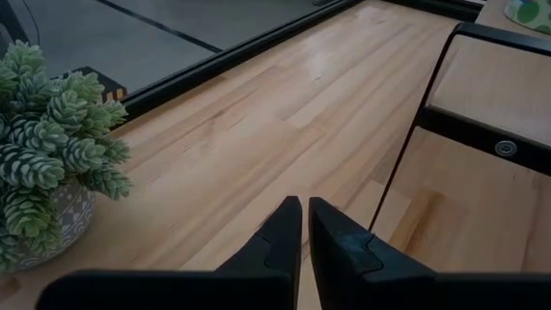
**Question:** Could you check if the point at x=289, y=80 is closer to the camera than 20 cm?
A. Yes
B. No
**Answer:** B. No

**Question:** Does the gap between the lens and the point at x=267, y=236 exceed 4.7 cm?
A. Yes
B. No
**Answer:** A. Yes

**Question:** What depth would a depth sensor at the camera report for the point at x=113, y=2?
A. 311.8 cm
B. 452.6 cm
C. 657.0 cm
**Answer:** A. 311.8 cm

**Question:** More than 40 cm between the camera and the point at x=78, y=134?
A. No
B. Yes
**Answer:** A. No

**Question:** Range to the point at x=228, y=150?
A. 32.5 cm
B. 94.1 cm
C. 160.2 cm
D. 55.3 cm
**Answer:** A. 32.5 cm

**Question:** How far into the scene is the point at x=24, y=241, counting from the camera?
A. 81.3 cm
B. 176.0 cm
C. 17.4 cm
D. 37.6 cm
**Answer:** C. 17.4 cm

